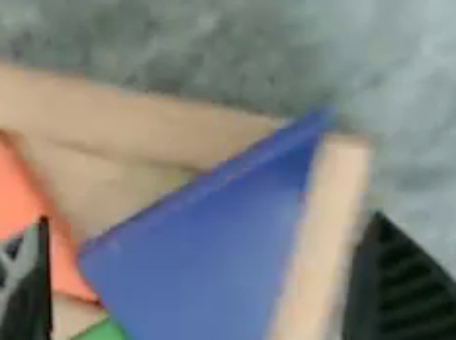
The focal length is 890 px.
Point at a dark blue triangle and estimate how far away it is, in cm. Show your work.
Position in the image: (184, 274)
Edge pixels: (97, 238), (279, 291)
Size in pixels = √((279 - 97)² + (291 - 238)²) = 190 px
Real size ≈ 3.2 cm
Distance = focal length · real size / size in pixels = 890 · 3.2 / 190 = 15.0 cm
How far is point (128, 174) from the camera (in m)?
0.154
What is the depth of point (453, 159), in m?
0.152
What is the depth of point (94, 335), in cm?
15.7
